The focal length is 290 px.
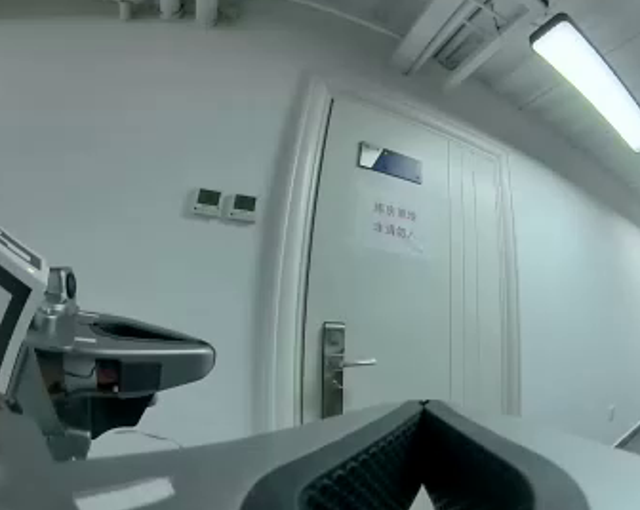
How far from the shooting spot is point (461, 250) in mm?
1084

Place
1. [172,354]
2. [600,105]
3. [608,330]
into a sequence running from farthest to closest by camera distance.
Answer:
[608,330] → [600,105] → [172,354]

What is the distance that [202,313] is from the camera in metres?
0.86

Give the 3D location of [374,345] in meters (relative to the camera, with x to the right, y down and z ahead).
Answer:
(0.169, 0.303, 0.931)

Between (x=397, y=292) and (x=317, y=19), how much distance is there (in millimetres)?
1267

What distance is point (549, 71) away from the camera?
1099mm

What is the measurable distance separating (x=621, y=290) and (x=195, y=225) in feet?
8.74

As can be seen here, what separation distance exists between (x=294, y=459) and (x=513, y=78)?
6.310 ft

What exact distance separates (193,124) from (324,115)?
45.7 centimetres

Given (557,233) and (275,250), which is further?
(557,233)

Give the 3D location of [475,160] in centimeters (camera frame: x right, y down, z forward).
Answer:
(70.9, -47.2, 120.4)

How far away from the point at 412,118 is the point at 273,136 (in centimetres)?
59.7

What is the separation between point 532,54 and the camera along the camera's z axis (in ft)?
3.47

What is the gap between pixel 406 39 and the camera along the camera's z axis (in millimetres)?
1036

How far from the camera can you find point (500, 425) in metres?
0.07

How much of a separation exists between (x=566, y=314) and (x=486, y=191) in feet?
2.84

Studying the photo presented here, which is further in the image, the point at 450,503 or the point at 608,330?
the point at 608,330

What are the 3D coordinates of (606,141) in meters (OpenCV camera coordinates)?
(2.016, -0.926, 1.350)

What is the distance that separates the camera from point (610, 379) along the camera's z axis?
3.820 feet

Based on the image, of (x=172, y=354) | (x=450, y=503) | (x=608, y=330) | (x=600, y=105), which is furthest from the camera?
(x=608, y=330)

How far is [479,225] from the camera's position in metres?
1.13

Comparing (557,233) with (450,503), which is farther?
(557,233)

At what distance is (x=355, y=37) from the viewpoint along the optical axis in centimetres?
120.0
